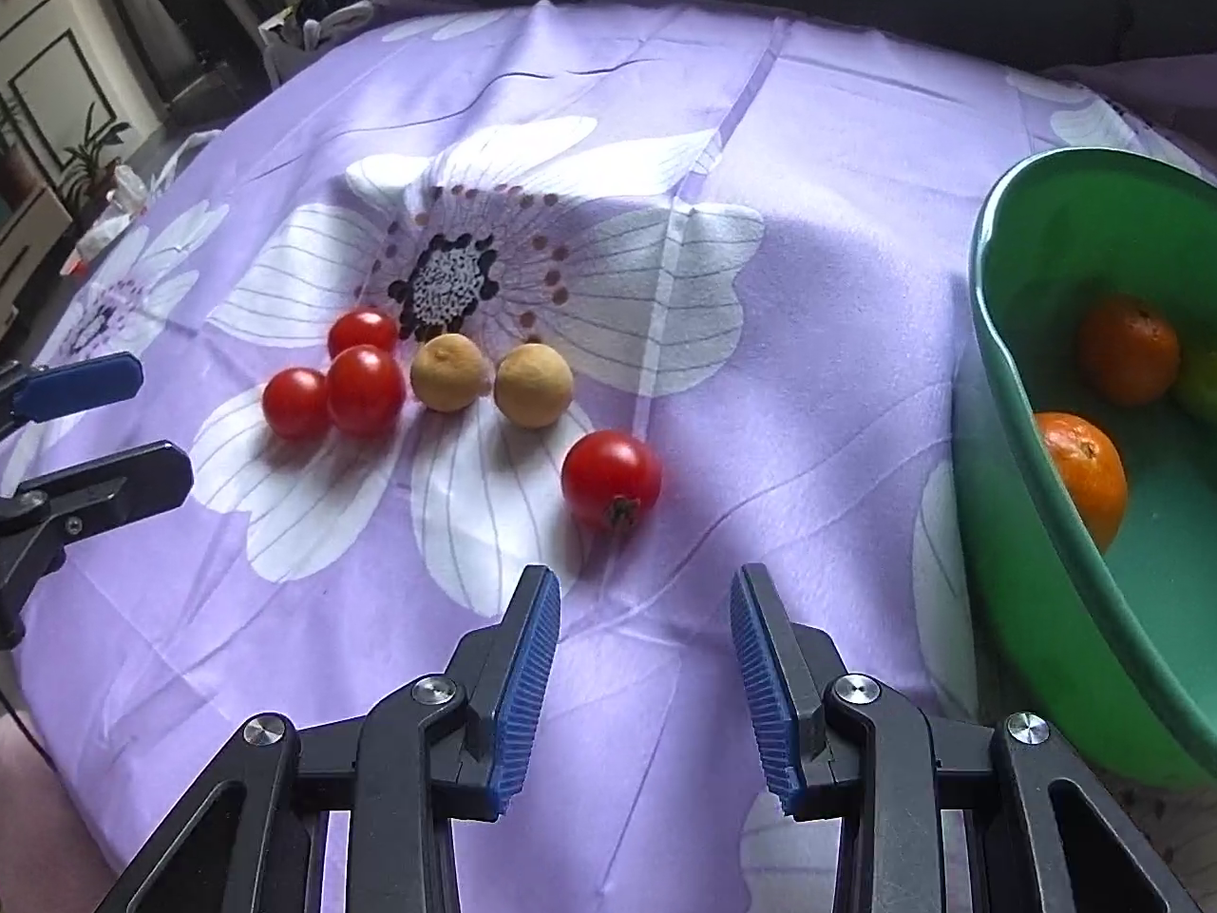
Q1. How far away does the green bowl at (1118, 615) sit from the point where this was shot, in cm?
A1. 6.6 centimeters

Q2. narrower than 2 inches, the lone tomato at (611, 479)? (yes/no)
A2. Yes

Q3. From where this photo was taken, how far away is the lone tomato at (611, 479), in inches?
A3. 6.0 inches

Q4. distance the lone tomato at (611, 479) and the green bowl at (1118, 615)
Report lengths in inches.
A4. 4.8 inches

